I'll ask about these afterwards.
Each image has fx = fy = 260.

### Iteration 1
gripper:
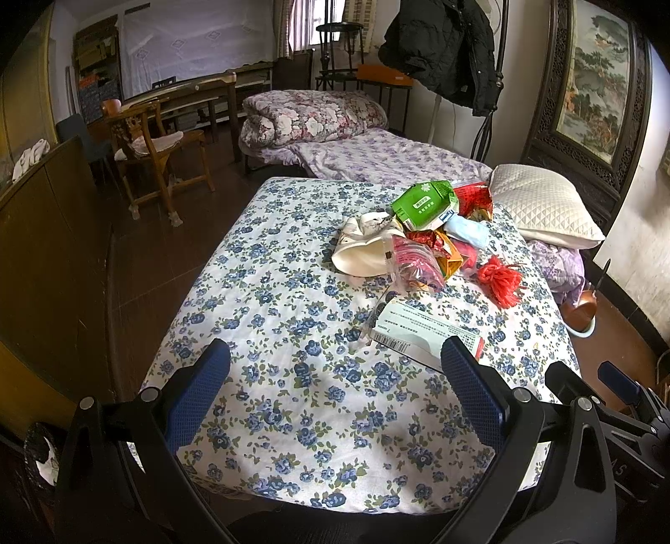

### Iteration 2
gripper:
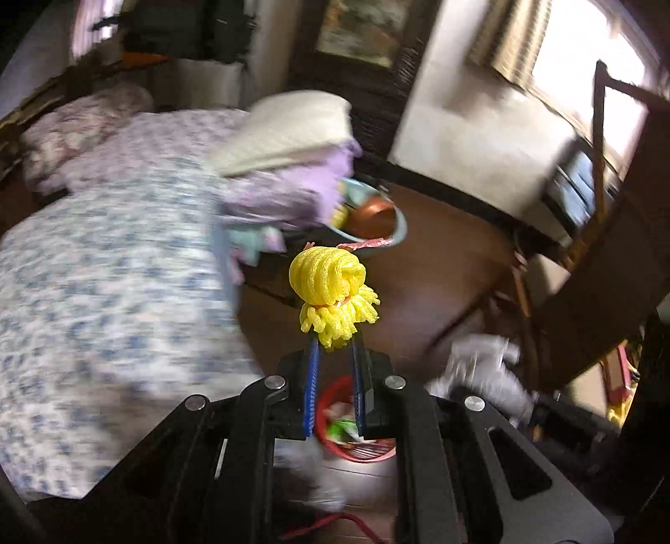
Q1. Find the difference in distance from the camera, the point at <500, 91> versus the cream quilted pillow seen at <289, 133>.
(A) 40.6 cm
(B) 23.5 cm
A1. (A) 40.6 cm

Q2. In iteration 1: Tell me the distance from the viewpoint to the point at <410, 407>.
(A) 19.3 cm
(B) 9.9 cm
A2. (A) 19.3 cm

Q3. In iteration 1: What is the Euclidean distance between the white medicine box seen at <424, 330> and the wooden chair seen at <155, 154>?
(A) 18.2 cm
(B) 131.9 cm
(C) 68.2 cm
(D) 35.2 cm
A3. (B) 131.9 cm

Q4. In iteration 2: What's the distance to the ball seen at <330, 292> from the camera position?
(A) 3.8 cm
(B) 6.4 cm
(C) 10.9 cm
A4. (C) 10.9 cm

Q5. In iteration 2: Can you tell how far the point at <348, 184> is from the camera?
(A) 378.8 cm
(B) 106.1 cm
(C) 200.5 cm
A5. (B) 106.1 cm

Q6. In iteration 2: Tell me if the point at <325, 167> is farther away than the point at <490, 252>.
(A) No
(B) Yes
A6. (A) No

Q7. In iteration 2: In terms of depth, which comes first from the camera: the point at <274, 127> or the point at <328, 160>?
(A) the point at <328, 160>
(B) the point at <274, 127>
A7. (B) the point at <274, 127>

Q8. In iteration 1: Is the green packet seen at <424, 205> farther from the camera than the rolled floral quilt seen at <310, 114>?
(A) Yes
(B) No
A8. (B) No

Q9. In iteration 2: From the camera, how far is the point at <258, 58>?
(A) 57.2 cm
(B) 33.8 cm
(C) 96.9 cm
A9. (C) 96.9 cm

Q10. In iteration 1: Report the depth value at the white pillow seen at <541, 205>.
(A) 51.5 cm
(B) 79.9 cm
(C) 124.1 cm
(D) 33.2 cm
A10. (A) 51.5 cm

